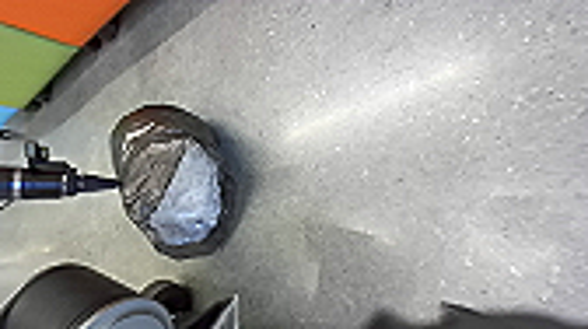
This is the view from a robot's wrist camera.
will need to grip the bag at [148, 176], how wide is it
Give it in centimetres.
About 20.4cm.
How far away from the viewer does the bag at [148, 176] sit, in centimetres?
About 61.2cm.
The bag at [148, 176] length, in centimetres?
About 33.9cm.
